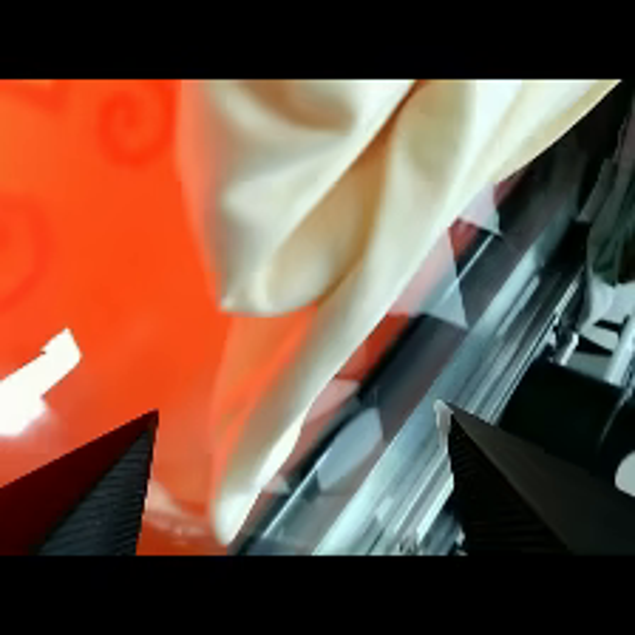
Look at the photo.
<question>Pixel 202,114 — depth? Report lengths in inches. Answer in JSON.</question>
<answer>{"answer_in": 7.0}</answer>
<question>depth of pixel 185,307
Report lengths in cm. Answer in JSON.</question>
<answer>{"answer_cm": 23.2}</answer>
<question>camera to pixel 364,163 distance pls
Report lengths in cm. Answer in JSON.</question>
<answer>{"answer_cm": 22.8}</answer>
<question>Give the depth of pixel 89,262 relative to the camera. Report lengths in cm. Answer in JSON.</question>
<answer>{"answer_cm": 19.3}</answer>
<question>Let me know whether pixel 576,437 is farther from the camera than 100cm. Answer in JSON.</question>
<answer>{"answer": false}</answer>
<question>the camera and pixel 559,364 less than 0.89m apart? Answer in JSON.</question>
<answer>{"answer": true}</answer>
